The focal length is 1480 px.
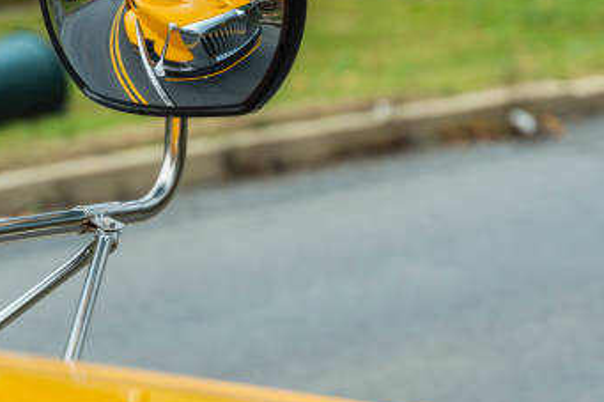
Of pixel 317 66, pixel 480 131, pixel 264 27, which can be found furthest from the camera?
pixel 317 66

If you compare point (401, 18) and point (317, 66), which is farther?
point (401, 18)

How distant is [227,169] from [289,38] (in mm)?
5881

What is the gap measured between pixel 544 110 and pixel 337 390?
4.34m

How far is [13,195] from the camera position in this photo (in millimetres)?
6667

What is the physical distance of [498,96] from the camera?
856 cm

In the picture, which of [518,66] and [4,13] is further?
[4,13]

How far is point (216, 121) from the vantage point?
26.4 feet

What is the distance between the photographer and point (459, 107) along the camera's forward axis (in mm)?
8345

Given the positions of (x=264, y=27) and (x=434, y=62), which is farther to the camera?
(x=434, y=62)

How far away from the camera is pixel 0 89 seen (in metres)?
7.93

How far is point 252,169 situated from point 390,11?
5202 mm

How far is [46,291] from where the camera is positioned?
1747 millimetres

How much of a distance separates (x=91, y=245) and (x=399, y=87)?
7.21 metres

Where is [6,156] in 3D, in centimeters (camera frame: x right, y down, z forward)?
(-142, -21, 712)

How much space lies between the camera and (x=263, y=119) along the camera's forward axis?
7.98 metres

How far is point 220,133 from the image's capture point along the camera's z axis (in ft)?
25.1

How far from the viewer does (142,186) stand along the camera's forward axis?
708 centimetres

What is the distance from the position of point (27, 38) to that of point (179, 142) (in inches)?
263

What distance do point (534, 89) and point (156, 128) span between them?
7.82ft

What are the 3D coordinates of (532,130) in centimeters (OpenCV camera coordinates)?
(131, -40, 837)

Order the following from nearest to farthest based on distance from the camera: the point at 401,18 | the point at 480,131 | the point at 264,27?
the point at 264,27 → the point at 480,131 → the point at 401,18

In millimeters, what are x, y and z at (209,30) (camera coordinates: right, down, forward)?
(-98, -181, 1575)
